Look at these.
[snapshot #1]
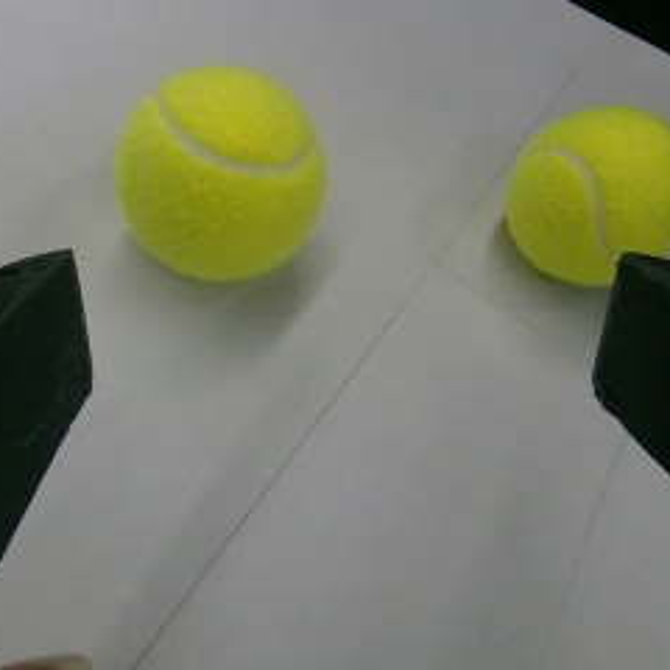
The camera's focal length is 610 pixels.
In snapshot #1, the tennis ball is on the left.
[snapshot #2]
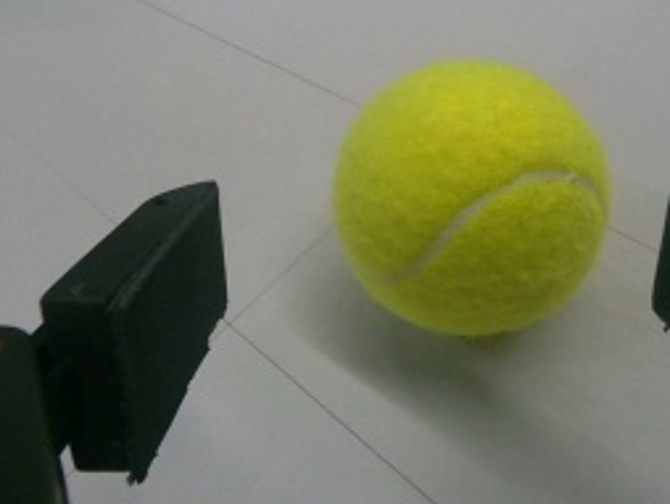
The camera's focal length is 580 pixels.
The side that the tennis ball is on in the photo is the right.
